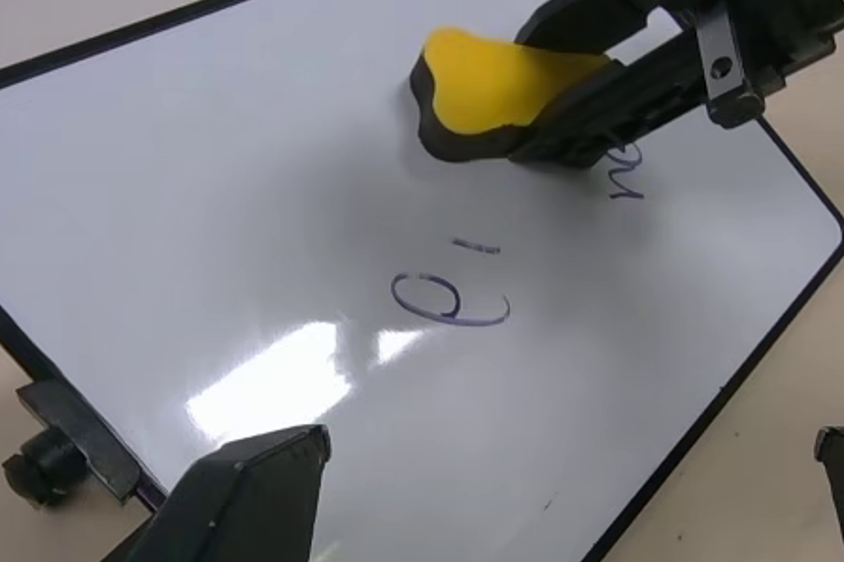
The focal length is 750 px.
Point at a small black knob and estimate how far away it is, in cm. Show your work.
Position in the image: (48, 468)
Endpoints: (20, 495), (72, 443)
Size in the image = √((72 - 20)² + (495 - 443)²) = 74 px
Real size ≈ 1.5 cm
Distance = focal length · real size / size in the image = 750 · 1.5 / 74 = 15.2 cm
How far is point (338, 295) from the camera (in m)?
0.202
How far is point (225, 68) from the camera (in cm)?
20.7
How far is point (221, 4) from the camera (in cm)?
21.5
